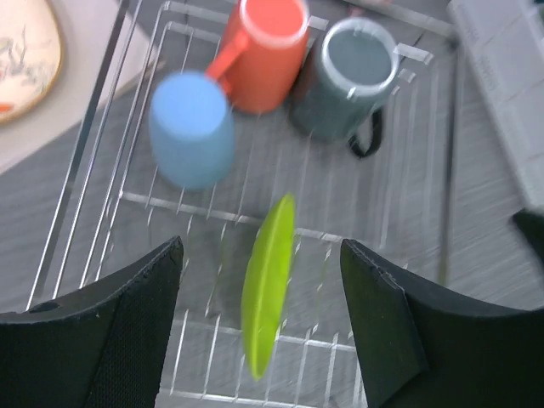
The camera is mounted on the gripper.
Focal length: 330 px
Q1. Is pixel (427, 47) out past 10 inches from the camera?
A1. Yes.

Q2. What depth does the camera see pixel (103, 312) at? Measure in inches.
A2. Approx. 3.0 inches.

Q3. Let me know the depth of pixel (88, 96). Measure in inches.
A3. Approx. 13.5 inches.

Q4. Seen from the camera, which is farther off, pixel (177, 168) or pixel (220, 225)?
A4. Pixel (220, 225).

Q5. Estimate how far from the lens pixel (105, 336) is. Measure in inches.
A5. Approx. 3.0 inches.

